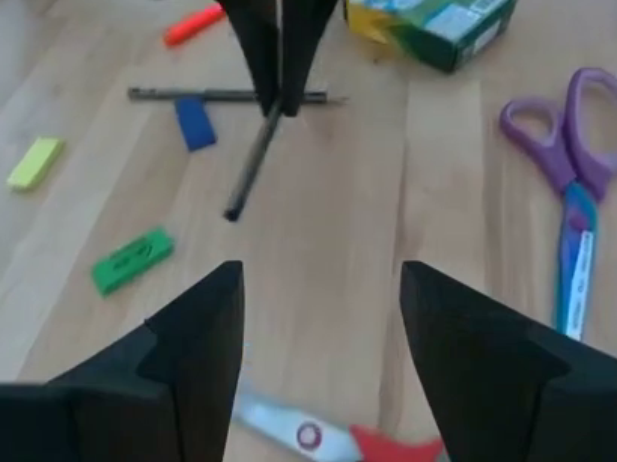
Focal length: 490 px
Q1. Ignoring left-right and up-down, how far ahead of the fingers along the gripper's pointing direction is the yellow eraser at (x=30, y=170)?
A1. Something like 23.2 cm.

Q2. left or right of the jaws: the red-handled scissors at (x=334, y=444)
A2. Going by the photo, right.

Q3. The yellow eraser at (x=30, y=170) is on the left or the right of the end effector?
A3. Left, judging by the image.

Q4. is the blue eraser at (x=191, y=112) left of the jaws
A4. yes

Q5. I need to line up with the green eraser at (x=148, y=250). How far sideways?
A5. Something like 8.8 cm left.

